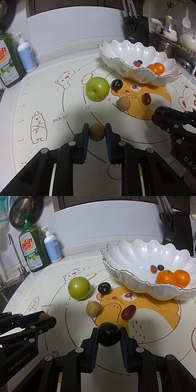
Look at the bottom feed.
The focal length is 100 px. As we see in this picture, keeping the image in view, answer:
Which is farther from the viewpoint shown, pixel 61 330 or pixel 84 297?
pixel 84 297

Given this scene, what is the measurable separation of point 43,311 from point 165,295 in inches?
7.86

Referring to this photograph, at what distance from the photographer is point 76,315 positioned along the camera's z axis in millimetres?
196

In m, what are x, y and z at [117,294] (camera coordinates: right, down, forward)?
(0.041, 0.002, 0.219)

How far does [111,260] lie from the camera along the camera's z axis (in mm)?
262

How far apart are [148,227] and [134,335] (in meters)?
0.502

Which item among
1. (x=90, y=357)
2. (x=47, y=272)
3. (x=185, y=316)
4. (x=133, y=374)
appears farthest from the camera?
(x=47, y=272)

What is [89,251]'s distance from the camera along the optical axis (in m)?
0.478

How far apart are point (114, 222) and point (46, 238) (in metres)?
0.314

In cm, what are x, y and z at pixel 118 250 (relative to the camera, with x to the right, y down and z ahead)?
(6.1, -13.5, 30.1)

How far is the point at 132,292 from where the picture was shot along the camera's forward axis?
0.217 metres

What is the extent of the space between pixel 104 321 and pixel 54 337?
3.73 inches

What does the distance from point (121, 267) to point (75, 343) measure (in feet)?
0.735

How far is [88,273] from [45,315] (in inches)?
7.63

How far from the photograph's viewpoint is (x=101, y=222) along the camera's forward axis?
0.401 meters

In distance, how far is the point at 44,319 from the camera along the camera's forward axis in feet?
0.441

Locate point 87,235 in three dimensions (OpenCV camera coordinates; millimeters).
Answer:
(-56, -281, 444)

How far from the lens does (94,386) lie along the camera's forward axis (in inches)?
3.77

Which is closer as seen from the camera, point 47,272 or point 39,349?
point 39,349

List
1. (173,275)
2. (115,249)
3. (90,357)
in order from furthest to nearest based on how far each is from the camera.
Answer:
1. (115,249)
2. (173,275)
3. (90,357)

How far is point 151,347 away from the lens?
12.2cm

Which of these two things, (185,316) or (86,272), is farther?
(86,272)

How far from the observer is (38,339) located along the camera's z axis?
6.47 inches
